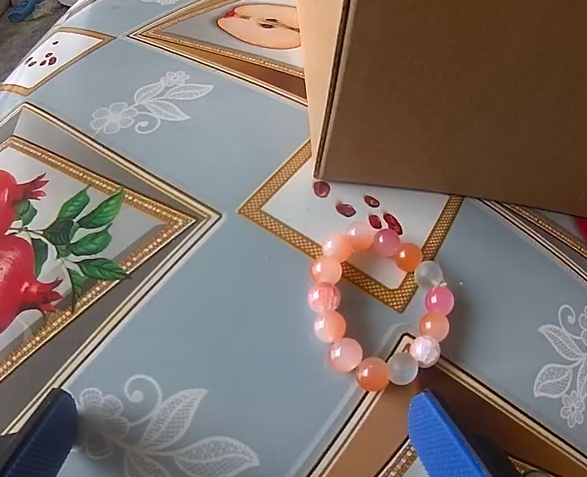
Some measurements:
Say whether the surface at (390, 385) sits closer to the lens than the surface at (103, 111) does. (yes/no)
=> yes
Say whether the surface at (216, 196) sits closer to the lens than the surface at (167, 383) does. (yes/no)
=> no
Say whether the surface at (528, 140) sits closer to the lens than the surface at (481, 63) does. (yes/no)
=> no
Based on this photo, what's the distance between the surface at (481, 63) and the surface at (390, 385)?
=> 102 millimeters
